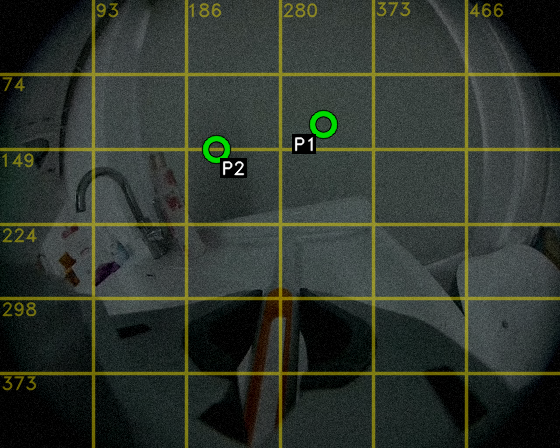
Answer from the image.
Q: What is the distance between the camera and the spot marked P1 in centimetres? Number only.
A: 31.5
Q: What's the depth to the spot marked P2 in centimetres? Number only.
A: 37.8
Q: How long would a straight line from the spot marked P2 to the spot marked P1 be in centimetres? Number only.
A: 34.2
